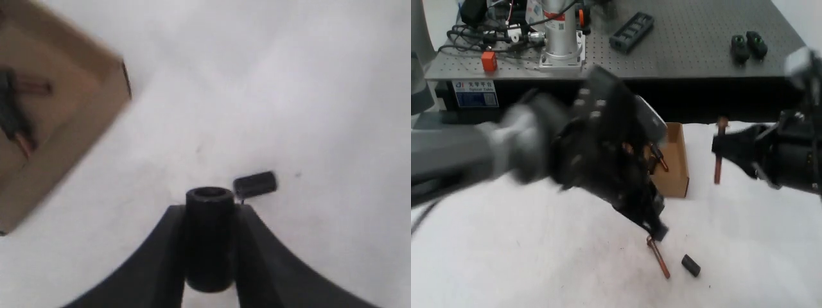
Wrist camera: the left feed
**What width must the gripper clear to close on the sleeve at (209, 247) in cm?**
1.6 cm.

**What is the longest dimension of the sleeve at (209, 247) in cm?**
3.5 cm.

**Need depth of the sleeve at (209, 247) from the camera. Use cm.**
10.5 cm.

